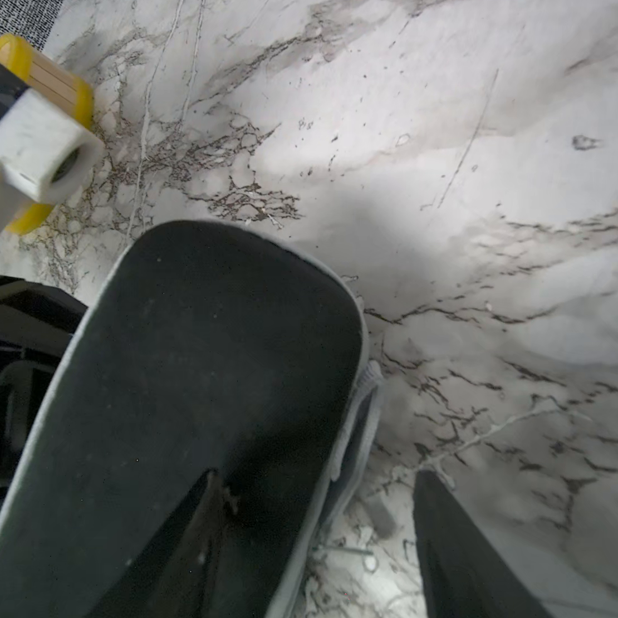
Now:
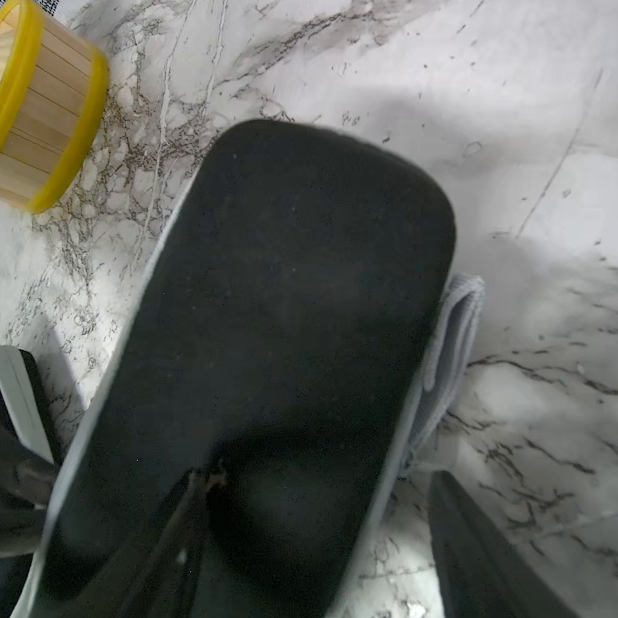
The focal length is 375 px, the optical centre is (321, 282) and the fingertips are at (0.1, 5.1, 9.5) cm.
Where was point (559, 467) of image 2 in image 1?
[475, 389]
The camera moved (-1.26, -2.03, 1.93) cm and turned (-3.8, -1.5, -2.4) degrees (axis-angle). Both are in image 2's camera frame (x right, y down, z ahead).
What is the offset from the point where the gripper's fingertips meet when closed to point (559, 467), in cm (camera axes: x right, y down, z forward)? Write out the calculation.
In image 1: (475, 389)
Lens distortion: small
With the camera's turn undone = (475, 389) rotated by (3.8, 1.5, 2.4) degrees = (480, 370)
Parallax in y = 370 - 467 = -97 px
Pixels from centre = 370 - 282 = 88 px
Depth = (focal length * move down - pixels from centre * move ahead) / parallax = (375 * (-2.03) - 88 * 1.93) / (-97) = (-761.25 - 169.84) / (-97) = -931.09 / (-97) = 9.6 cm
Right of the camera ≈ 6.1 cm
Down from the camera ≈ 4.4 cm
Offset = (right, down, depth) - fingertips = (6.1, 4.4, 9.6) - (0.1, 5.1, 9.5) = (6.0, -0.7, 0.1) cm
If I closed now, would that point be between the fingertips? no
